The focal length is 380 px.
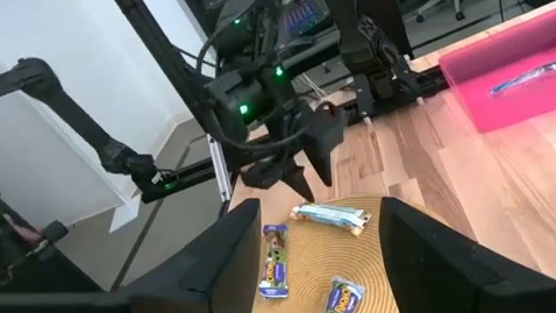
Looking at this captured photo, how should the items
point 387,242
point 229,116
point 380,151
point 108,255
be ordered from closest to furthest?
point 387,242, point 229,116, point 380,151, point 108,255

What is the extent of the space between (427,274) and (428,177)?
523 millimetres

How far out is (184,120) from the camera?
12.683 feet

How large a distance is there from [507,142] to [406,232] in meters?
0.546

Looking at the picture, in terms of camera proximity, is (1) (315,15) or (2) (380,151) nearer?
(2) (380,151)

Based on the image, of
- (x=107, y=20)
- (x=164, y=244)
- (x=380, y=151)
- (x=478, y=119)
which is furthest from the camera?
(x=107, y=20)

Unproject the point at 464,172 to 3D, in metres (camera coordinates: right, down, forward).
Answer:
(0.267, 0.023, 0.533)

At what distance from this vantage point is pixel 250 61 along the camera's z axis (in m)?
0.460

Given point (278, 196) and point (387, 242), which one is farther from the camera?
point (278, 196)

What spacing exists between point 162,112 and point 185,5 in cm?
105.6

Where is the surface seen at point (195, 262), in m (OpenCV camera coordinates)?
(-0.015, 0.019, 0.068)

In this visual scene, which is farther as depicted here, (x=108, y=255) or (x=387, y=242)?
(x=108, y=255)

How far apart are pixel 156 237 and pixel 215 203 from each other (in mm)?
2007

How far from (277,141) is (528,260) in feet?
1.036

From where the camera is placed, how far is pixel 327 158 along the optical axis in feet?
1.785

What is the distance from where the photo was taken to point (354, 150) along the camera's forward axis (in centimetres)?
71.0

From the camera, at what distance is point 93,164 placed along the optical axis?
311.6 cm

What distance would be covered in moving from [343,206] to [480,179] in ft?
0.663

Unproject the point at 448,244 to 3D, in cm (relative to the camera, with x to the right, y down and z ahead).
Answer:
(3.3, 1.7, 7.3)

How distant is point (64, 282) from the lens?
1.923 meters

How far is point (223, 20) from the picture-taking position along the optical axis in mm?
481

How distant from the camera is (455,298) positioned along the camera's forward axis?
65 mm

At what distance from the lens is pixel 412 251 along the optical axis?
8.1 cm
